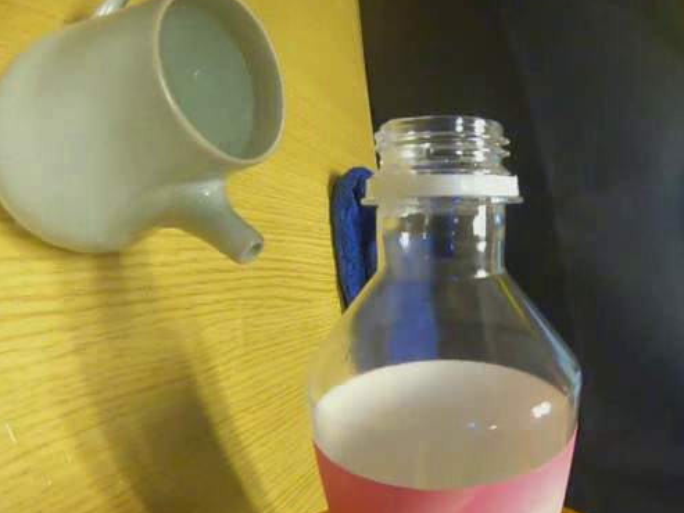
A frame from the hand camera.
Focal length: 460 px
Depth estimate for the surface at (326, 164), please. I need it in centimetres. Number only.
36.7
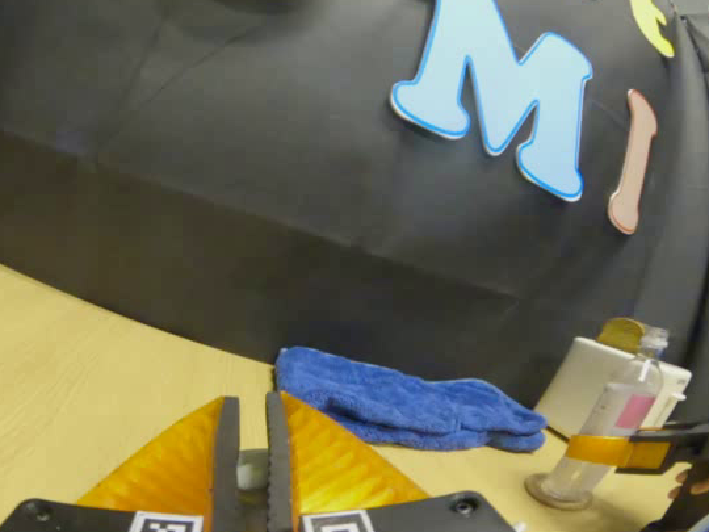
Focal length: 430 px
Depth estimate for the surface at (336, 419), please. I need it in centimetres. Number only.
37.4
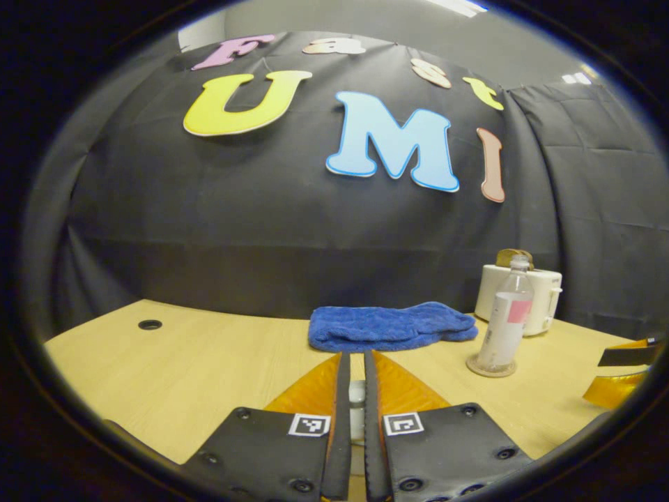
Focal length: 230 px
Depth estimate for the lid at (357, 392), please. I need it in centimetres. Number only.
8.9
